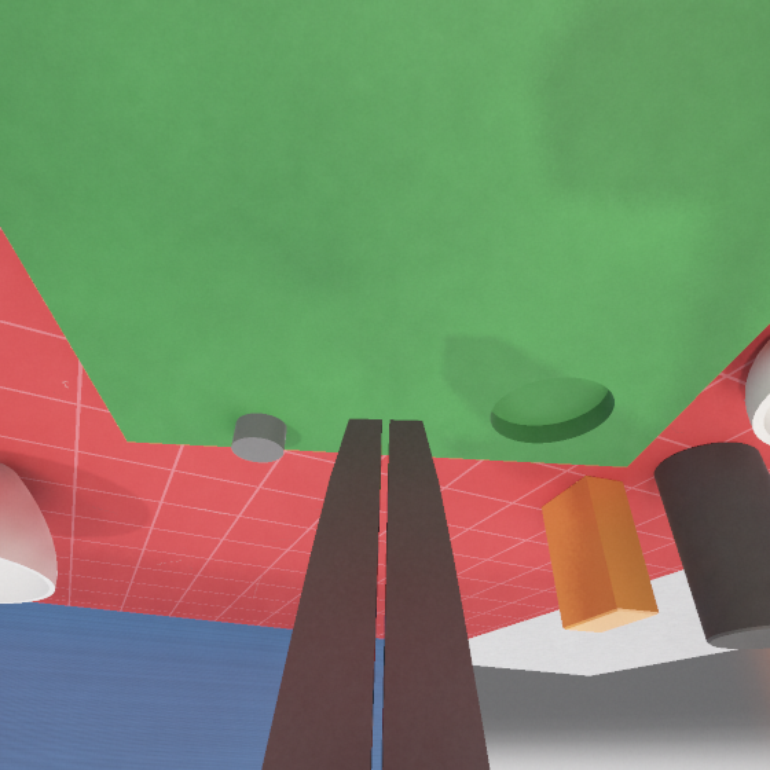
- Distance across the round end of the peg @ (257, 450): 0.7 in
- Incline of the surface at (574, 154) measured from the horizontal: 0 deg
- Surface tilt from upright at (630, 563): 0 deg
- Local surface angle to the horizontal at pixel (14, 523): 62 deg
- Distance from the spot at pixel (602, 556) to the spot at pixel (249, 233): 7.6 in
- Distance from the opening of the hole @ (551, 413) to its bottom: 0.3 in
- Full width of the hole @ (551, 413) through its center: 1.6 in
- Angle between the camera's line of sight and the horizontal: 36 deg
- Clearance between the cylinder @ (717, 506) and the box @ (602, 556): 0.5 in
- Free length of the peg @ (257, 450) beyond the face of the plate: 0.4 in
